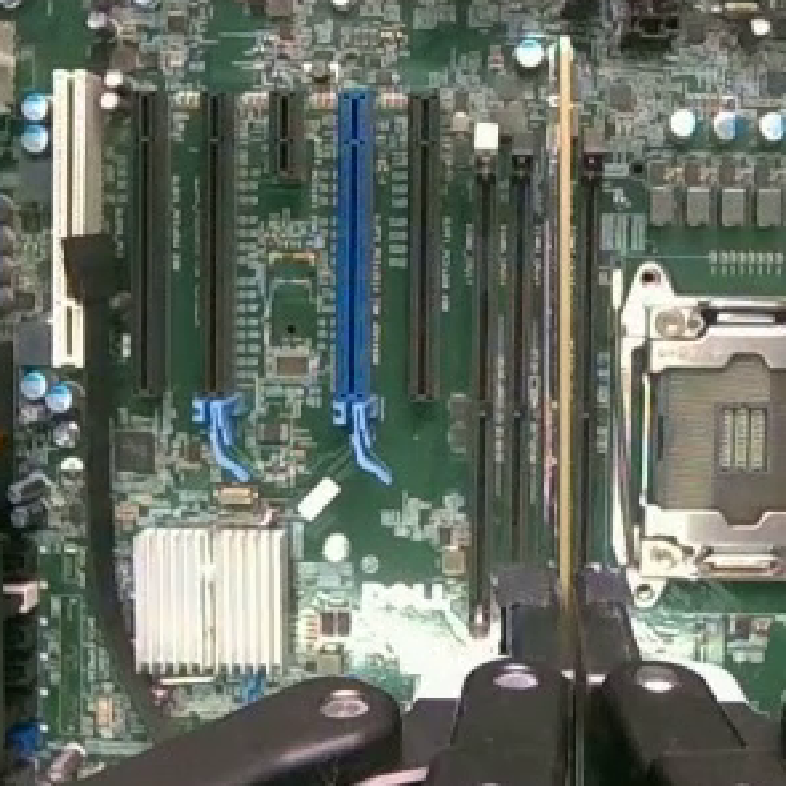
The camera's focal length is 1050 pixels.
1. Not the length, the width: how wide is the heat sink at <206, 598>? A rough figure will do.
Approximately 46 mm.
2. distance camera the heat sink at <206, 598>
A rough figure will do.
Approximately 311 mm.
